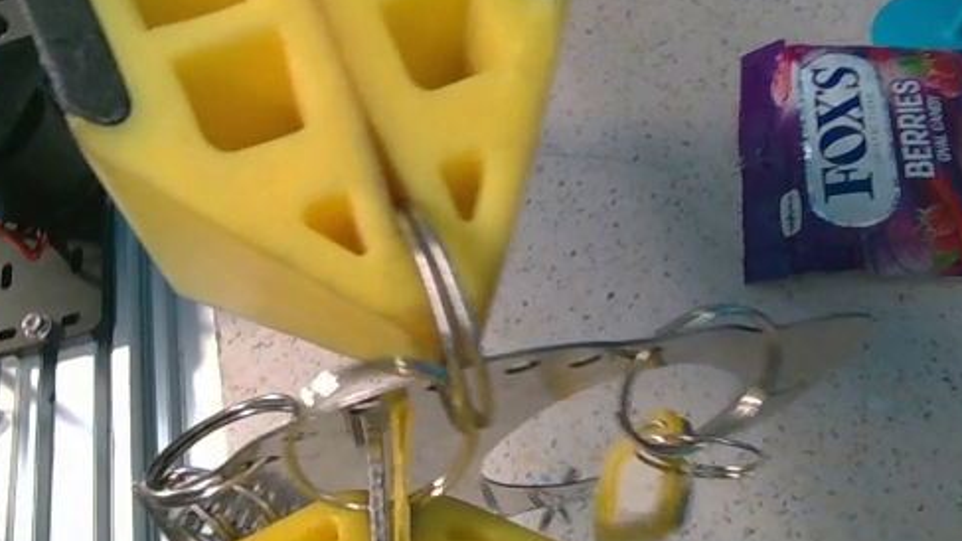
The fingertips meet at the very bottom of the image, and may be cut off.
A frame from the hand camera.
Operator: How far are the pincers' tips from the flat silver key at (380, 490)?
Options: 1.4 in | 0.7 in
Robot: 0.7 in
